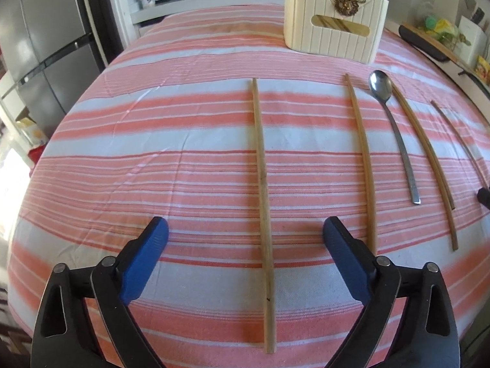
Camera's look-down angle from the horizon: 60 degrees
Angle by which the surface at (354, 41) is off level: 88 degrees
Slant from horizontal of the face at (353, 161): 0 degrees
